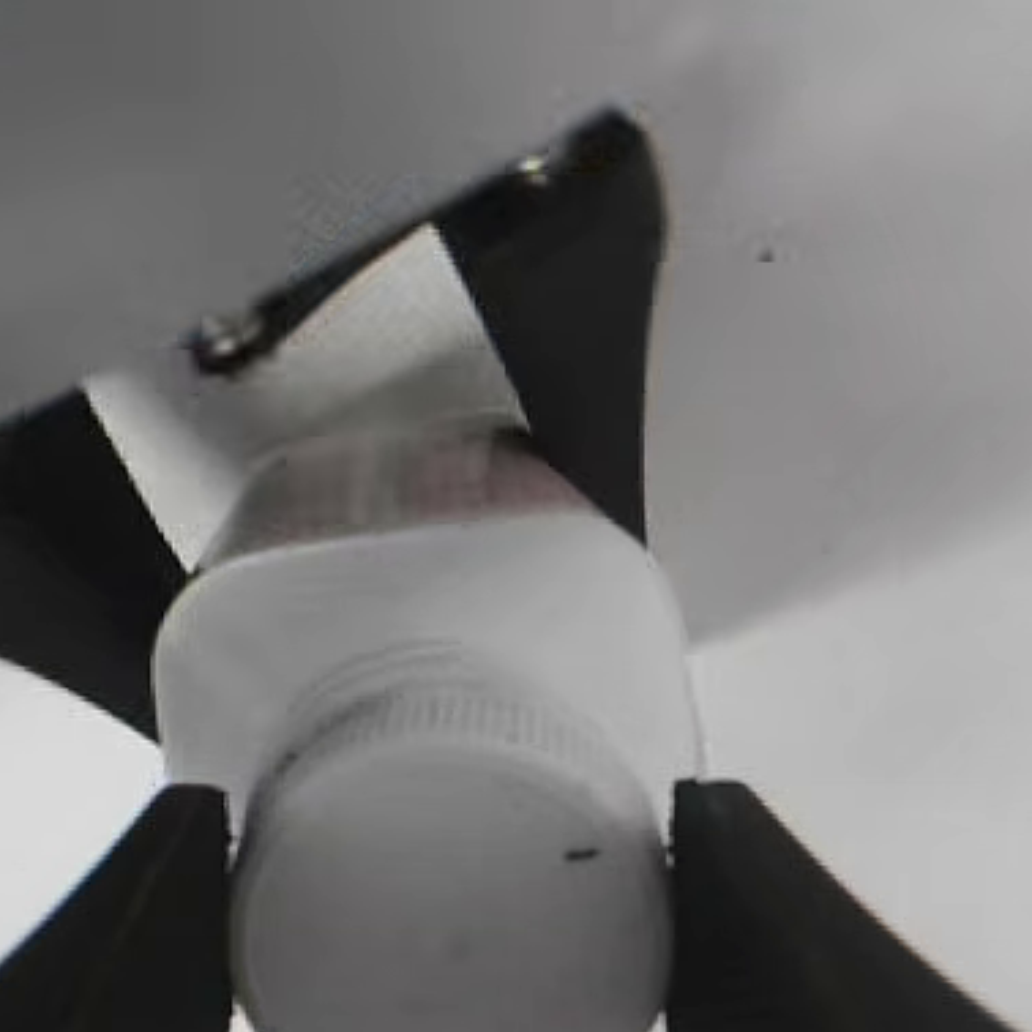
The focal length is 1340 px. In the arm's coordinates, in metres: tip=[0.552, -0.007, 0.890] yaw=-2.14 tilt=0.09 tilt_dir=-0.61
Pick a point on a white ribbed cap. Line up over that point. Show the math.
White ribbed cap: at (449, 940)
Spot straight below the gripper: (455, 886)
Offset right in the image ≈ -0.001 m
Offset up in the image ≈ 0.003 m
Image right, in the arm's axes = (cos(yaw), sin(yaw)) = (cos(-2.14), sin(-2.14)) = (-0.539, -0.842)
Image up, in the arm's axes = (-sin(yaw), cos(yaw)) = (0.842, -0.539)
Move = offset right × image right + offset up × image up = -0.001 × (-0.539, -0.842) + 0.003 × (0.842, -0.539) = (0.003, -0.001) m
New position = tip + move = (0.552, -0.007) + (0.003, -0.001) = (0.555, -0.008) m
Distance to move = √(0.003² + (-0.001)²) = 0.003 m
Lined up before moving (within 0.02 m)? 0.003 < 0.02, so yes
